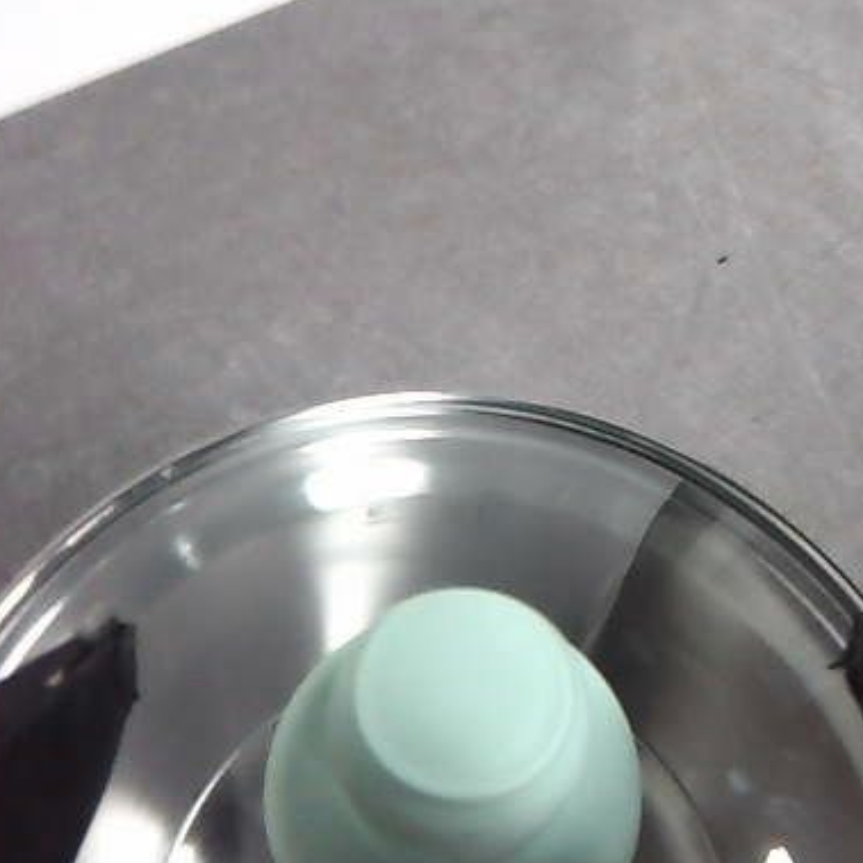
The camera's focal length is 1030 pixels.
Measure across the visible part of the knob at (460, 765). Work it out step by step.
Actual size ≈ 5.0 cm
Edge pixels: (265, 765), (638, 765)
Size in pixels = 638 − 265 = 373 px
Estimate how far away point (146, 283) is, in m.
0.416
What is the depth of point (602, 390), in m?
0.397
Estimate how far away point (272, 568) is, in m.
0.190
